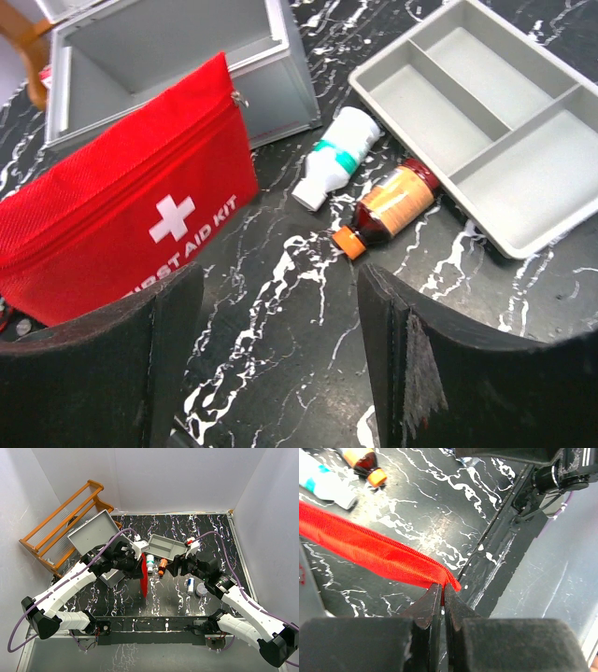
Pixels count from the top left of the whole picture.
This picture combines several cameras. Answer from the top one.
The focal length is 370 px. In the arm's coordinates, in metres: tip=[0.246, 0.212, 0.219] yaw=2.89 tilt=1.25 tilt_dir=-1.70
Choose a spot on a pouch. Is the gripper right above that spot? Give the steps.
Pouch: at (131, 214)
Spot straight below the gripper: (360, 319)
Offset right in the picture ≈ -0.108 m
Offset up in the picture ≈ 0.049 m
Picture right, in the arm's axes = (cos(yaw), sin(yaw)) = (cos(2.89), sin(2.89)) = (-0.969, 0.249)
Picture up, in the arm's axes = (-sin(yaw), cos(yaw)) = (-0.249, -0.969)
Move = offset right * picture right + offset up * picture up = -0.108 * (-0.969, 0.249) + 0.049 * (-0.249, -0.969) = (0.092, -0.074) m
Target = tip + move = (0.246, 0.212) + (0.092, -0.074) = (0.338, 0.138) m
Distance to move = sqrt(0.092^2 + (-0.074)^2) = 0.118 m
Lined up (within 0.02 m)? 0.118 >= 0.02, so no
